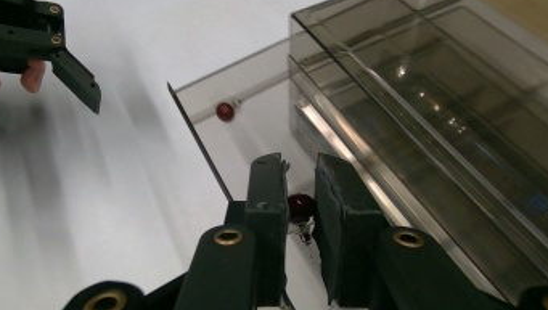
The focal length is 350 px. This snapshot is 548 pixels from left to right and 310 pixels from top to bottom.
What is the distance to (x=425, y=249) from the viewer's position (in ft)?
0.219

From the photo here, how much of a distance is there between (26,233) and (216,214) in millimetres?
135

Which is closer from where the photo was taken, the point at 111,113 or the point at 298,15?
the point at 298,15

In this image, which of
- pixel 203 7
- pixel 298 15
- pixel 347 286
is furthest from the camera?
pixel 203 7

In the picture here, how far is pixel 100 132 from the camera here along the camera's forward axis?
0.927 ft

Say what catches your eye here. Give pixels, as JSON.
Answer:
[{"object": "smoky clear box", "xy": [437, 100]}]

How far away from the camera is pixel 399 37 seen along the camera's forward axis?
0.743ft

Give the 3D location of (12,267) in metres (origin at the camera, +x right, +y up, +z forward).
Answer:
(-0.175, -0.075, 0.226)

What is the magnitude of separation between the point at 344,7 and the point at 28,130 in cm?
27.3

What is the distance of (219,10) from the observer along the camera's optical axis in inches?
14.12

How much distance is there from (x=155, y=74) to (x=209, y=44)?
60mm

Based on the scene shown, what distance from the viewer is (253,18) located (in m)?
0.349

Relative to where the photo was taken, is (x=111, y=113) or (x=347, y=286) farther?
(x=111, y=113)

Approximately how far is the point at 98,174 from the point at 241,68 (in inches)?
6.15

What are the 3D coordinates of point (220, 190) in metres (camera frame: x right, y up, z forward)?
(-0.038, -0.025, 0.247)

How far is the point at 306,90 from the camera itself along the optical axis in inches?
7.88

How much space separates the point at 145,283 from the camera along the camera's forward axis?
21.6cm

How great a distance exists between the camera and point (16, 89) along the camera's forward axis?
316mm
